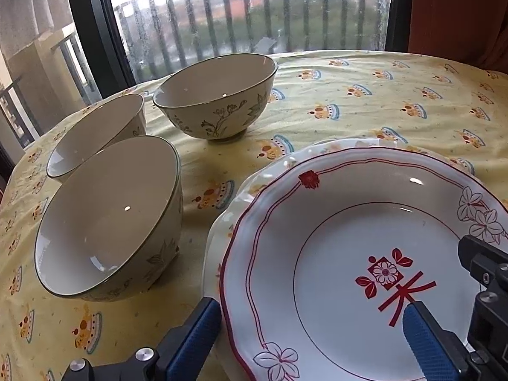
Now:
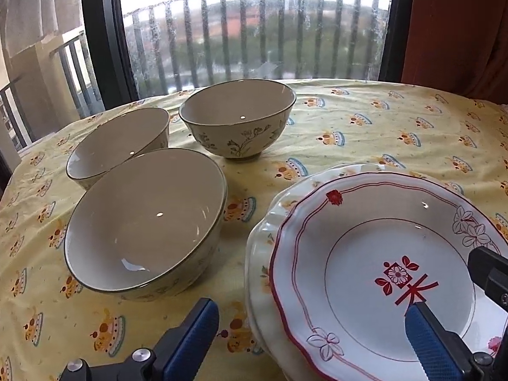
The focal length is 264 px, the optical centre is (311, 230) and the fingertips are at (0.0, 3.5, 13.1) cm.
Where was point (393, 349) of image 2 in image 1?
[372, 366]
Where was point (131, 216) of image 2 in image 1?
[102, 212]
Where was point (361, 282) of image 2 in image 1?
[339, 282]
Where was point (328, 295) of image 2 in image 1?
[296, 299]
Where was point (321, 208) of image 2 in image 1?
[292, 193]
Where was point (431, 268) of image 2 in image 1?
[428, 264]
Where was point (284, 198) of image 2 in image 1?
[254, 181]
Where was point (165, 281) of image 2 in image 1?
[115, 283]
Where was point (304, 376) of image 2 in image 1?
out of view
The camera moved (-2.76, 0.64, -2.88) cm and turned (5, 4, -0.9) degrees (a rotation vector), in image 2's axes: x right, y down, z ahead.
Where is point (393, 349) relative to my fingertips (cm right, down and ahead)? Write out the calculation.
Match in image 1: (372, 366)
Lens distortion: noticeable, but triangulation still works here
Corrected for the turn = (372, 366) rotated by (-5, -4, 0.9) degrees = (353, 395)
Shift in y = 395 − 349 = 46 px
Pixels from centre = 395 − 230 = 165 px
Depth = (focal length × move down − pixels from centre × move ahead) / shift = (264 × 0.64 − 165 × (-2.88)) / 46 = (168.96 − (-475.2)) / 46 = 644.16 / 46 = 14.0 cm
Right of the camera ≈ 4.9 cm
Down from the camera ≈ 7.0 cm
Offset = (right, down, depth) − fingertips = (4.9, 7.0, 14.0) − (0.0, 3.5, 13.1) = (4.9, 3.5, 0.9) cm
Would closing now pinch that exact spot? no
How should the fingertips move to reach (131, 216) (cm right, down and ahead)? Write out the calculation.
Match in image 1: (102, 212)
Lens distortion: too large to triangulate
Depth by eye ≈ 17.3 cm
Right of the camera ≈ -14.2 cm
Down from the camera ≈ -1.1 cm
Offset = (right, down, depth) − fingertips = (-14.2, -1.1, 17.3) − (0.0, 3.5, 13.1) = (-14.2, -4.6, 4.2) cm
Would closing now pinch that exact spot? no
